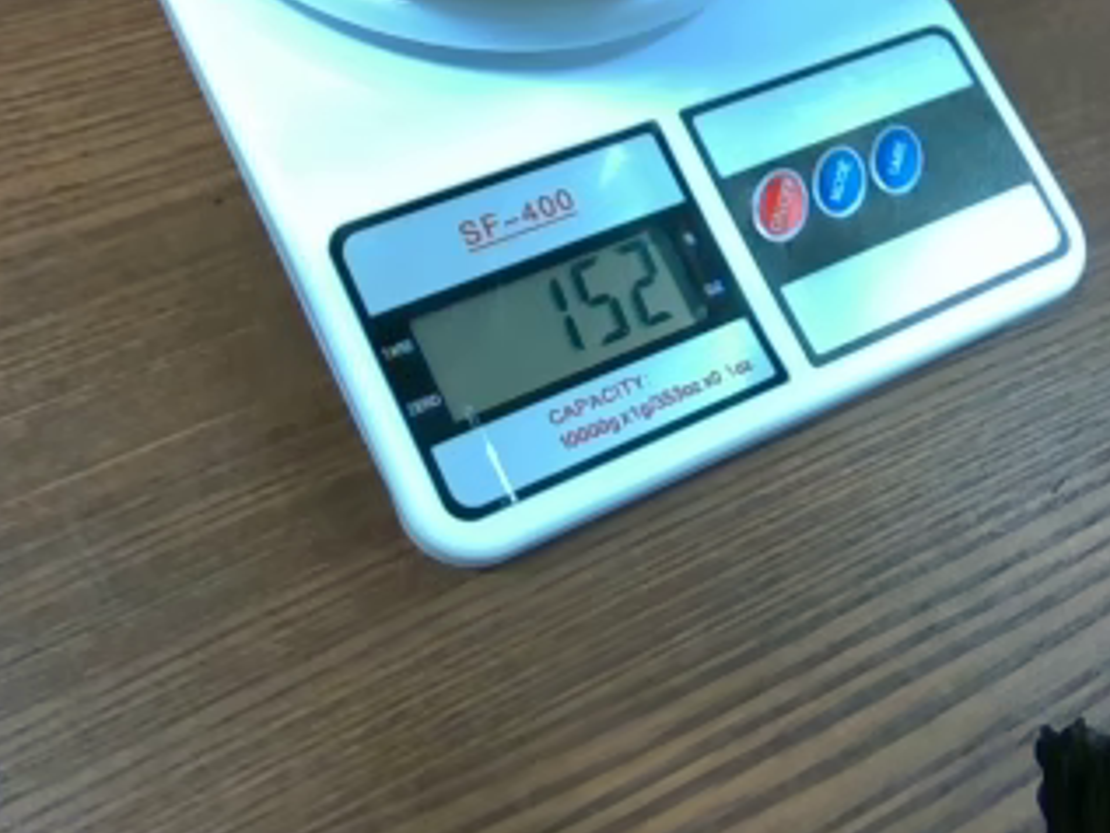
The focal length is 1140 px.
Where along the depth axis is the display, counting from the camera, in cm? No need to be exact.
Answer: 20
how wide would u say the display is
I need it in cm. No need to be exact.
Answer: 2
distance from the display near column 579, row 313 to the scale near column 656, row 194, in cm? No need to be exact.
Answer: 3
